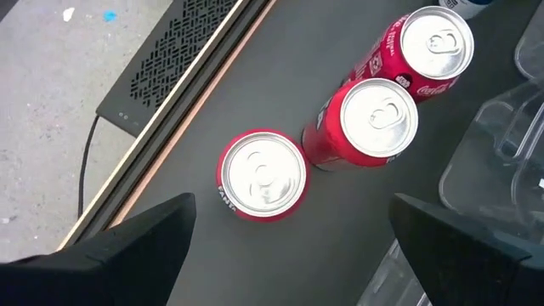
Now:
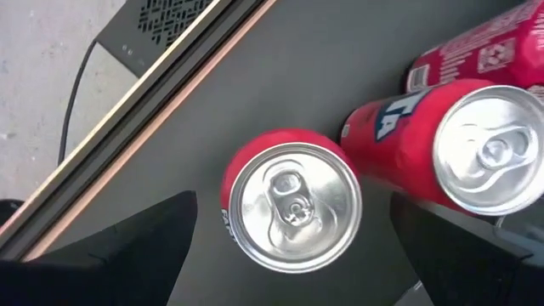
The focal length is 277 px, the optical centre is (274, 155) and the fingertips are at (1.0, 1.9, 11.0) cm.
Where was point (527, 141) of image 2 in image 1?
[397, 107]
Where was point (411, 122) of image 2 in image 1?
[328, 111]
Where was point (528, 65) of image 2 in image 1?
[389, 65]
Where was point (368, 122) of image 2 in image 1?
[313, 122]
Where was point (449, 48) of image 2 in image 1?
[357, 65]
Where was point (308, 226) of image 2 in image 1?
[275, 184]
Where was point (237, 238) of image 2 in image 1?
[229, 197]
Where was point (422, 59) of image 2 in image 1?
[347, 76]
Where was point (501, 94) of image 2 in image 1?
[372, 84]
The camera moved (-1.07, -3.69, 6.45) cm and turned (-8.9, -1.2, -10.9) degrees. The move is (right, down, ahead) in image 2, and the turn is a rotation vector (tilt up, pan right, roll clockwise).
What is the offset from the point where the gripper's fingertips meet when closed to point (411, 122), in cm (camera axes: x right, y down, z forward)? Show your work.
In image 1: (328, 111)
Lens distortion: small
With the camera's turn undone = (328, 111) rotated by (8.9, 1.2, 10.9) degrees = (348, 78)
Parallax in x = 348 - 411 = -63 px
Pixels from centre = 348 - 274 = 74 px
Depth = (focal length · move right - pixels from centre · move ahead) / parallax = (277 · (-1.07) - 74 · 6.45) / (-63) = (-296.39 - 477.3) / (-63) = -773.69 / (-63) = 12.3 cm
Right of the camera = (x - centre x) · depth / focal length = (411 - 274) · 12.3 / 277 = 6.1 cm
Down from the camera = (y - centre y) · depth / focal length = (122 - 155) · 12.3 / 277 = -1.5 cm
From the fingertips = (right, down, depth) - fingertips = (6.1, -1.5, 12.3) - (1.0, 1.9, 11.0) = (5.1, -3.4, 1.3) cm
Between the fingers? no
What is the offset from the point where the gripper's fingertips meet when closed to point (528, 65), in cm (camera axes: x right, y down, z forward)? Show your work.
In image 1: (389, 65)
Lens distortion: small
With the camera's turn undone = (389, 65) rotated by (8.9, 1.2, 10.9) degrees = (423, 40)
Parallax in x = 423 - 528 = -105 px
Pixels from centre = 423 - 274 = 149 px
Depth = (focal length · move right - pixels from centre · move ahead) / parallax = (277 · (-1.07) - 149 · 6.45) / (-105) = (-296.39 - 961.05) / (-105) = -1257.44 / (-105) = 12.0 cm
Right of the camera ≈ 11.2 cm
Down from the camera ≈ -4.0 cm
From the fingertips = (right, down, depth) - fingertips = (11.2, -4.0, 12.0) - (1.0, 1.9, 11.0) = (10.2, -5.9, 1.0) cm
Between the fingers? no
